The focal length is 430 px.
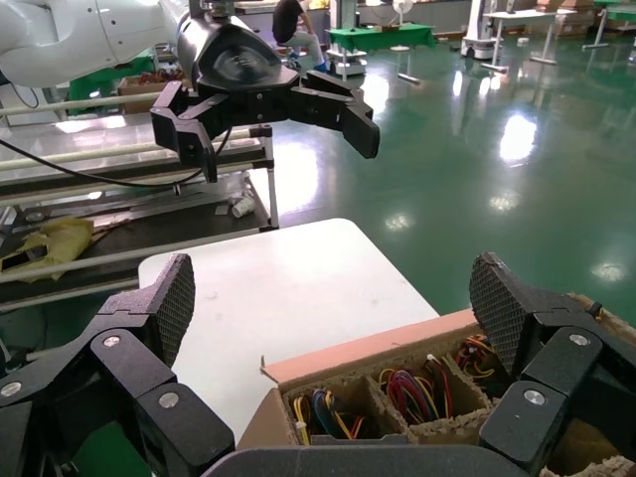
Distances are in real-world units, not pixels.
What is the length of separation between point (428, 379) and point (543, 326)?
397mm

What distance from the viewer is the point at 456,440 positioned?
397 millimetres

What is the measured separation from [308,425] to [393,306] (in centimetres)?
50.9

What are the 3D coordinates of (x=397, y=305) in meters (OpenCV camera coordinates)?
(0.167, 0.141, 0.917)

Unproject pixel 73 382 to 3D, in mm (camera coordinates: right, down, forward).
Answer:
(-54, 32, 93)

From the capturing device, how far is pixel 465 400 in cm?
45.1

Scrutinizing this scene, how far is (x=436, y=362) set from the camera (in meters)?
0.473

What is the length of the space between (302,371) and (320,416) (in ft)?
0.167

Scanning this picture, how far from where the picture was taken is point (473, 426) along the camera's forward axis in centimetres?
40.3

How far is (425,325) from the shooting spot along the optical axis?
0.502m

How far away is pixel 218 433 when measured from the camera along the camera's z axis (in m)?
0.073

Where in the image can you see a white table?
(285, 293)

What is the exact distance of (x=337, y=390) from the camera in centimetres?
44.7

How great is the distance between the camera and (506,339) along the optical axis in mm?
125

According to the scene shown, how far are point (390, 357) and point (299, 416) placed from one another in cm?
11.3
